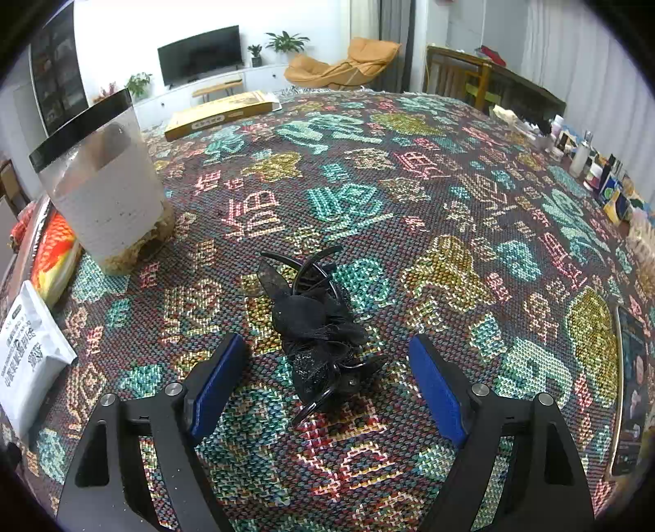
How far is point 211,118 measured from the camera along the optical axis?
30.2 cm

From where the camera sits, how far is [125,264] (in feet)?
0.443

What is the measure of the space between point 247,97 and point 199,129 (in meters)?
0.110

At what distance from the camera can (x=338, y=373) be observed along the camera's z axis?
0.086 meters

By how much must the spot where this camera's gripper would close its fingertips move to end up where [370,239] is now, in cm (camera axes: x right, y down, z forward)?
(2.7, -5.6, 2.4)

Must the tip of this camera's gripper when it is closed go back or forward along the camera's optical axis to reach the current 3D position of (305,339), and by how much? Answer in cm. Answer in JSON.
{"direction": "back", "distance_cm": 3.6}

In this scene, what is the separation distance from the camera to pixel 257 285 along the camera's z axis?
134 millimetres

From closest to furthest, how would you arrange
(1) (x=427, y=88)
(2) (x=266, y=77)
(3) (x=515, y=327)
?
(3) (x=515, y=327) < (1) (x=427, y=88) < (2) (x=266, y=77)

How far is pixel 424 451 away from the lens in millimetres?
79

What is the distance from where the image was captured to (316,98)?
37.5cm

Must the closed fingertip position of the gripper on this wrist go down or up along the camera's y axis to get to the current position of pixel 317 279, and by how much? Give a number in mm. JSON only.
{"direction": "up", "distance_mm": 33}

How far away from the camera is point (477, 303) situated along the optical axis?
0.396 feet

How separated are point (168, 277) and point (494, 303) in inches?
7.79

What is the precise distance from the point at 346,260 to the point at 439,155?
0.616 feet

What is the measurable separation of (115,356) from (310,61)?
2.186 meters

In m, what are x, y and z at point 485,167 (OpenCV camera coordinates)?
(0.185, -0.119, 0.229)

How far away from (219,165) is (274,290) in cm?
17.3

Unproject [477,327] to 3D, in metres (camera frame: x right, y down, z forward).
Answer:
(0.080, 0.029, 0.112)

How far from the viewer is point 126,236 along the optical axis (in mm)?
125

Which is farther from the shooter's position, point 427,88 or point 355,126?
point 427,88

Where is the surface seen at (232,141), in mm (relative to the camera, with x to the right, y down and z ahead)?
(-109, -155, 260)

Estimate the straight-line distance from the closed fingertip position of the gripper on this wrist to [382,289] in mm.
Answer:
40

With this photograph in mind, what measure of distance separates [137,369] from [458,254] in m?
0.200

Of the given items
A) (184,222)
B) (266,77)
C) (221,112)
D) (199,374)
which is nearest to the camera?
(199,374)

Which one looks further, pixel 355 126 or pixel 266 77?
pixel 266 77

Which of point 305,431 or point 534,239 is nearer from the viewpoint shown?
point 305,431

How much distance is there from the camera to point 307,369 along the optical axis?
8.5 cm
